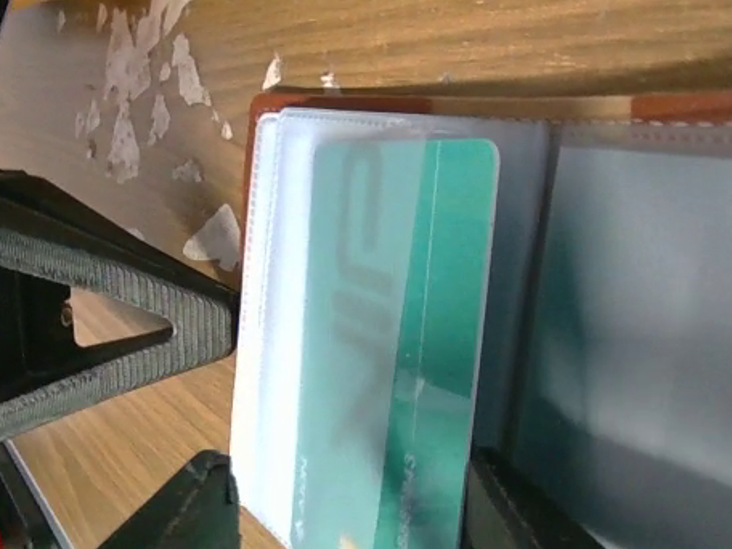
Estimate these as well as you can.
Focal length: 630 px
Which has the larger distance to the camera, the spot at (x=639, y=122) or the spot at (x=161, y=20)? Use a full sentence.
For the spot at (x=639, y=122) versus the spot at (x=161, y=20), the deeper object is the spot at (x=161, y=20).
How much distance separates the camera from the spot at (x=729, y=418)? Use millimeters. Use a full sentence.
From the lens, the spot at (x=729, y=418) is about 77 mm away.
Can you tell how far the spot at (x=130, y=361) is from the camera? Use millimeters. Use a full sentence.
The camera is separated from the spot at (x=130, y=361) by 154 mm.
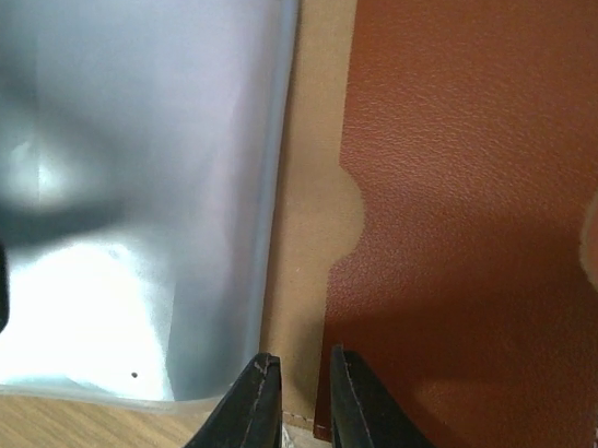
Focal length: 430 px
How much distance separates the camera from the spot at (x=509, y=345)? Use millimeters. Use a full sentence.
From the lens, the spot at (x=509, y=345) is about 82 mm away.
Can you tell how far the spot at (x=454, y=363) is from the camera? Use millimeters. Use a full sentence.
The camera is separated from the spot at (x=454, y=363) by 87 mm.
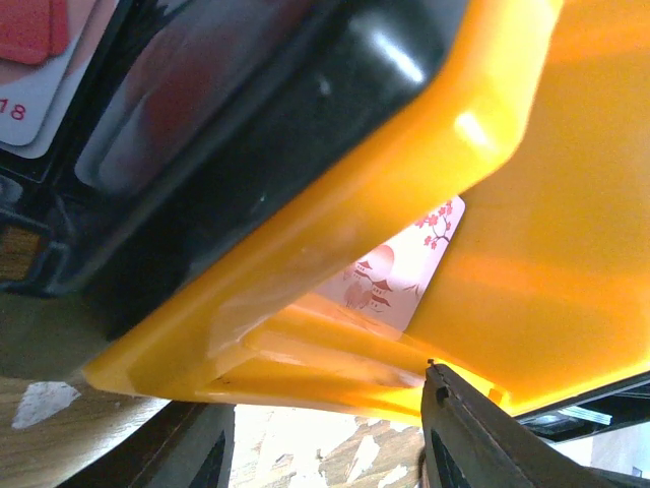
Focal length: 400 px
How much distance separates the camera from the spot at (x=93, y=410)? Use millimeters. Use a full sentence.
From the lens, the spot at (x=93, y=410) is about 88 mm away.
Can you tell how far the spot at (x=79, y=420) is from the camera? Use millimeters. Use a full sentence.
The camera is separated from the spot at (x=79, y=420) by 87 mm.
